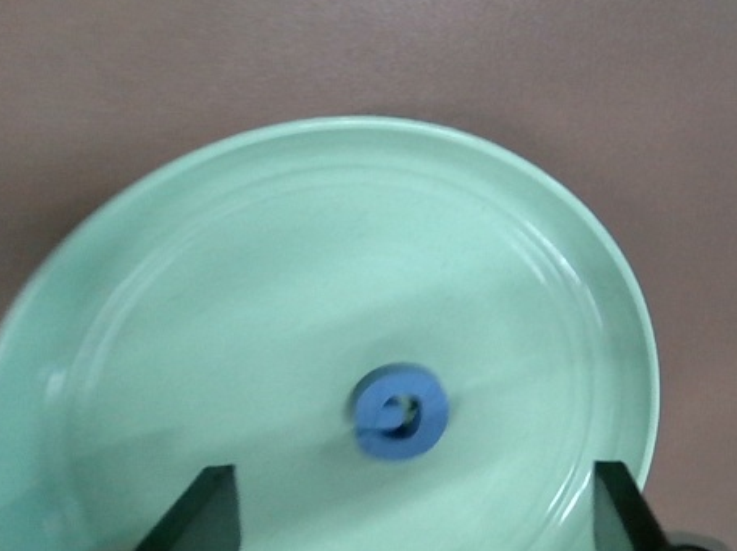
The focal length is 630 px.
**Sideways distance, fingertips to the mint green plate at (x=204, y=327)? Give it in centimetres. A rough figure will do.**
It's 6 centimetres to the left.

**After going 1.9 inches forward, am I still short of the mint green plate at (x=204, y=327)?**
No

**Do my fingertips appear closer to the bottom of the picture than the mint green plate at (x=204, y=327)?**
Yes.

